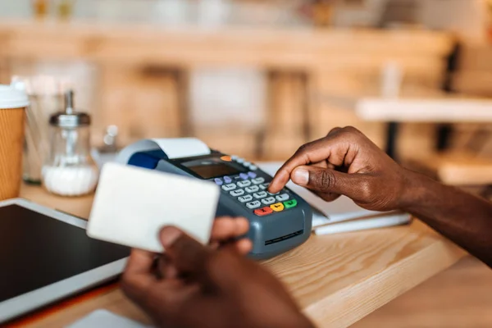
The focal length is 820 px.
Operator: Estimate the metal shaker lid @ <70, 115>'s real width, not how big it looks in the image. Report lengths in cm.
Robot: 4.6cm
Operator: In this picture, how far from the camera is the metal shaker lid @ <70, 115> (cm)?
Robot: 98.6cm
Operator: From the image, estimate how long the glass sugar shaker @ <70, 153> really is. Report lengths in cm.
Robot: 12.9cm
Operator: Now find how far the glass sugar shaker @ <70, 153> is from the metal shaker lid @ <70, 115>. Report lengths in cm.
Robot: 6.1cm
